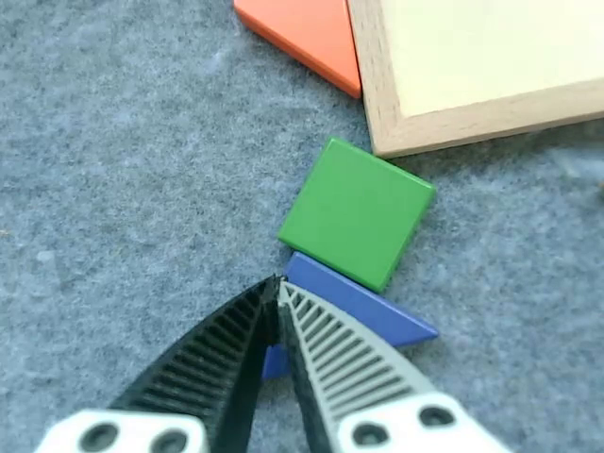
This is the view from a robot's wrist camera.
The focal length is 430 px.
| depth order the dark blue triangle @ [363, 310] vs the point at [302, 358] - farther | The dark blue triangle @ [363, 310]. |
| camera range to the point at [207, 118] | 14 cm. |
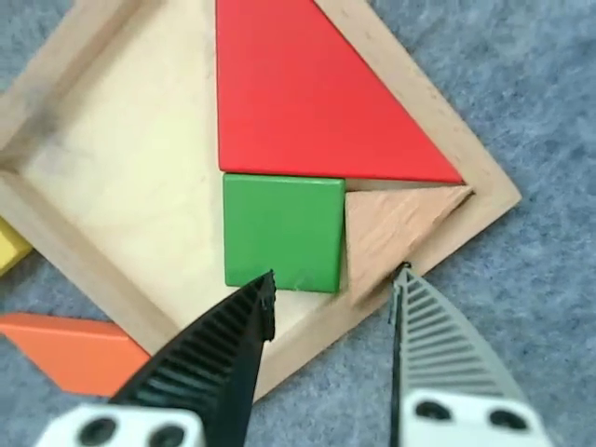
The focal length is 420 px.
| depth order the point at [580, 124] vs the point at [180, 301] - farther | The point at [180, 301]. |
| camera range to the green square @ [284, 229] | 12 cm. |
